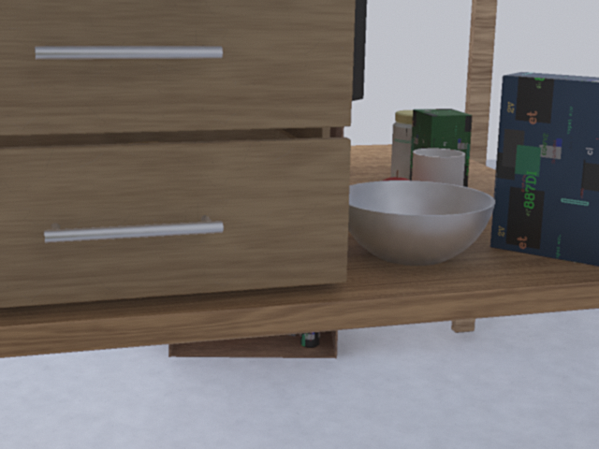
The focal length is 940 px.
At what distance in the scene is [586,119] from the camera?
102.0 cm

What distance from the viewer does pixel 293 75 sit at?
0.875 metres

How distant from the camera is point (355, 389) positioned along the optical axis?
2647mm

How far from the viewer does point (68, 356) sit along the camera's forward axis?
2837 millimetres

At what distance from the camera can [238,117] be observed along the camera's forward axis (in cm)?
87.0

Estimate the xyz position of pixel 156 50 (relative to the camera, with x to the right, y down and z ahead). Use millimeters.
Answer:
(-121, -148, 799)

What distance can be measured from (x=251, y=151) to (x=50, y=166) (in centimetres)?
18.3

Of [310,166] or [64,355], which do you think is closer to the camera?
[310,166]

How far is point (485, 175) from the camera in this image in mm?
1535

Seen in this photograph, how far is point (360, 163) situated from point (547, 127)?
0.598m

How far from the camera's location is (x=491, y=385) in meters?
2.689

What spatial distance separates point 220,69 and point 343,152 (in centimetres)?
14.4

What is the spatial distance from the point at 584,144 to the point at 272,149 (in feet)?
1.198

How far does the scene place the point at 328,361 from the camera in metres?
2.839

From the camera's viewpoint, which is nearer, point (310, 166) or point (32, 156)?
point (32, 156)

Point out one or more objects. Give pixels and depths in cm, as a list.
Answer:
- bowl (416, 231): 98.0 cm

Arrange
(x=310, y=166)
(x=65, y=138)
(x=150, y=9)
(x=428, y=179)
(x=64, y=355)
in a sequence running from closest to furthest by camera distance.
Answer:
1. (x=150, y=9)
2. (x=310, y=166)
3. (x=65, y=138)
4. (x=428, y=179)
5. (x=64, y=355)

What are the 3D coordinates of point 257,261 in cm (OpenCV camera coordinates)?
(-4.0, 3.6, 90.9)
